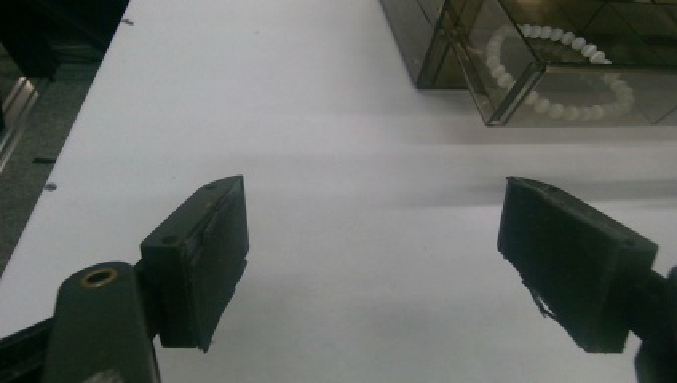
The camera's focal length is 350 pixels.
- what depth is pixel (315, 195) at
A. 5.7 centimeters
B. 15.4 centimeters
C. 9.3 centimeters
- B
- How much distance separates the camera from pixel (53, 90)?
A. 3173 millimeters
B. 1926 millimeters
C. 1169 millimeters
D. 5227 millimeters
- C
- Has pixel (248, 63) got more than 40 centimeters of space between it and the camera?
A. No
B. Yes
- A
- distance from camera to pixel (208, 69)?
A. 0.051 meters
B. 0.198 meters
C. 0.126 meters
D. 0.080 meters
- B
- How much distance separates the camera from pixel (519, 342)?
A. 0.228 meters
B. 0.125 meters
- B
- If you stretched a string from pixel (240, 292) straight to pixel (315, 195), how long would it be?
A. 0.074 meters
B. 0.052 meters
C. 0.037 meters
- B
